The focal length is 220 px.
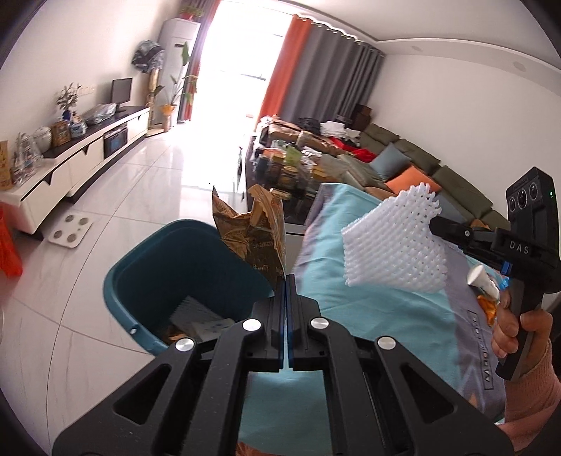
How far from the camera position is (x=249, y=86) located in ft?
9.137

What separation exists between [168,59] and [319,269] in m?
2.938

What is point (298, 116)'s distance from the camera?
3.004 m

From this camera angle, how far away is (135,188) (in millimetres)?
1272

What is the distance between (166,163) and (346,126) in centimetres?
249.2

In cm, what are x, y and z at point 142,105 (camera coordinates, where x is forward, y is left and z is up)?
(191.6, 173.5, 145.7)

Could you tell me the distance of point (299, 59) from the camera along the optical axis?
2438mm

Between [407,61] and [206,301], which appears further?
[407,61]

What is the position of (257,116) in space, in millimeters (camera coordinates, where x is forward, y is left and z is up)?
(2896, 379, 1579)

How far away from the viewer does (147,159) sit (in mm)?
1639

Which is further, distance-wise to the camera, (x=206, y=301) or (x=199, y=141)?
(x=199, y=141)

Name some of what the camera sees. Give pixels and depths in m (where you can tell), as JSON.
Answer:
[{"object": "net", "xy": [393, 246]}, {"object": "cluttered coffee table", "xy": [288, 165], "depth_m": 1.049}, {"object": "teal trash bin", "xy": [147, 267], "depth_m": 0.241}, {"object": "white tube", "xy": [484, 281]}, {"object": "sofa", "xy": [421, 161], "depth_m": 1.721}, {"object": "orange wrapper", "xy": [487, 309]}]

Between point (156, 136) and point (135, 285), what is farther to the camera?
point (156, 136)

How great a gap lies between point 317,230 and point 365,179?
5.301 feet

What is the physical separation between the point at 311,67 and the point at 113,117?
2.663 m

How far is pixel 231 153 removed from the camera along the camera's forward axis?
2.249 meters

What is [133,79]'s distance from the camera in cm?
153.9

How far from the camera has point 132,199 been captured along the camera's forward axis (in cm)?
117.8
